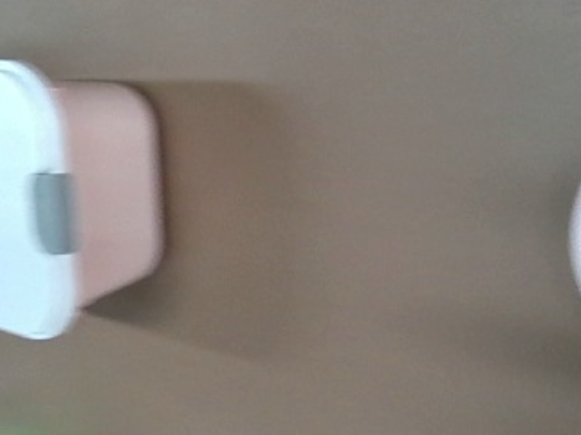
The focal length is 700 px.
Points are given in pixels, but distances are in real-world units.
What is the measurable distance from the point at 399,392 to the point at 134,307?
1.018 feet

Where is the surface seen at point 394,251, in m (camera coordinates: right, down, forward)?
(0.080, 0.028, 0.554)

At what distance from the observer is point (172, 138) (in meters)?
0.667

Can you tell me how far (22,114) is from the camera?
54.5 cm

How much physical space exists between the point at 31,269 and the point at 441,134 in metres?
0.347

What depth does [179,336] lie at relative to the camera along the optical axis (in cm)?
70.8

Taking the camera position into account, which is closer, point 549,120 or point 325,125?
point 549,120

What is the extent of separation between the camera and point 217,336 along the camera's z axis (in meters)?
0.678

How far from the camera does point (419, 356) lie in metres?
0.556

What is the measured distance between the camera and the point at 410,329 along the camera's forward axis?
21.96 inches

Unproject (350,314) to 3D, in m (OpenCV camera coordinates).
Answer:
(0.050, 0.082, 0.587)

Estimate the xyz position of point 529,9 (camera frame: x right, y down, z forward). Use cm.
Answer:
(15.4, -13.4, 47.2)

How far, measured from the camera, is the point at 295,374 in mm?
631

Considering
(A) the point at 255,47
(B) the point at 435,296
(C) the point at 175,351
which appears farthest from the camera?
(C) the point at 175,351

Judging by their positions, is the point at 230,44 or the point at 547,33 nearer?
the point at 547,33

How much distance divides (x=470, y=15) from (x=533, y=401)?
27.7cm

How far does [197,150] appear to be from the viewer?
652 mm

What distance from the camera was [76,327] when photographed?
805 millimetres

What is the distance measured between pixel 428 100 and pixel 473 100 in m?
0.033

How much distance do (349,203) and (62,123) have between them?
237 mm

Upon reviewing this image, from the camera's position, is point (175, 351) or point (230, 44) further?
point (175, 351)

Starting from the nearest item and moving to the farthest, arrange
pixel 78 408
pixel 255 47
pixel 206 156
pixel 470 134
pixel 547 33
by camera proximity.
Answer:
pixel 547 33, pixel 470 134, pixel 255 47, pixel 206 156, pixel 78 408

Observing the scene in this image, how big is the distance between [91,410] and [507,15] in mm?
628
